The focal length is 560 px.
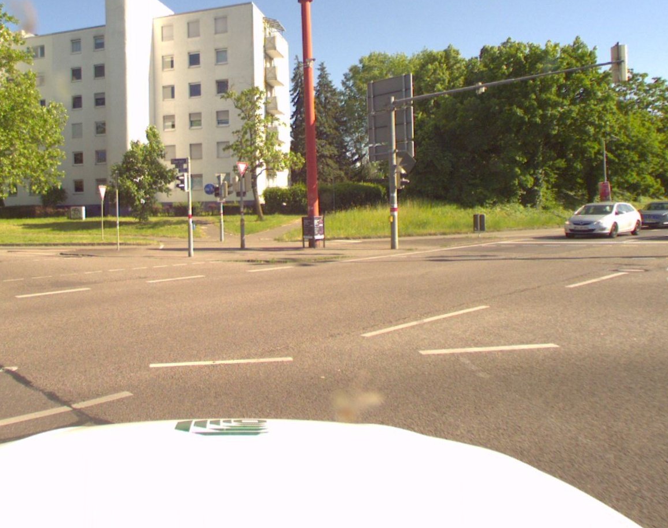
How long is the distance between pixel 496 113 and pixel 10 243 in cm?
3339

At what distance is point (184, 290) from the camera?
36.1 ft

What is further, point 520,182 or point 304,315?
point 520,182

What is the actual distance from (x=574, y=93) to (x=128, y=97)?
3363 cm

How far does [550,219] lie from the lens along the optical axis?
3902 cm

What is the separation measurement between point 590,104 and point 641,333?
3682 centimetres

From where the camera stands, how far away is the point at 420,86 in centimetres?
6158

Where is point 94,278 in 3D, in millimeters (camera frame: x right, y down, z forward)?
(-5883, 399, 12958)

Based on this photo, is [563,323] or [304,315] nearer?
[563,323]

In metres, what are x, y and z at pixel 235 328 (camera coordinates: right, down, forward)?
(-1.35, 0.84, 7.49)

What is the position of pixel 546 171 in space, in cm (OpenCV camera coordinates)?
(1506, -703, 4554)

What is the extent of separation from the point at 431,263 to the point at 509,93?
28459 mm

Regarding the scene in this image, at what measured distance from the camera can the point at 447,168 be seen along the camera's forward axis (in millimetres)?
41420

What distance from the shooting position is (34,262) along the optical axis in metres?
17.1

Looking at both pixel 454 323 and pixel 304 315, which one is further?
pixel 304 315

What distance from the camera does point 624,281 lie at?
12.1m

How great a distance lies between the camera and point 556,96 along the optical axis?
39.0m

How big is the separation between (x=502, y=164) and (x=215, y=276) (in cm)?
3228

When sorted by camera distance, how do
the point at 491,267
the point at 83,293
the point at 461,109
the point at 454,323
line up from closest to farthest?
the point at 454,323, the point at 83,293, the point at 491,267, the point at 461,109

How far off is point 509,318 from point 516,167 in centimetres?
3481

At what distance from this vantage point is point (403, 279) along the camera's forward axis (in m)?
12.6

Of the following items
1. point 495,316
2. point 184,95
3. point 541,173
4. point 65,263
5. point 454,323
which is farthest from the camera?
point 184,95

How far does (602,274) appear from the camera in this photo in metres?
13.2
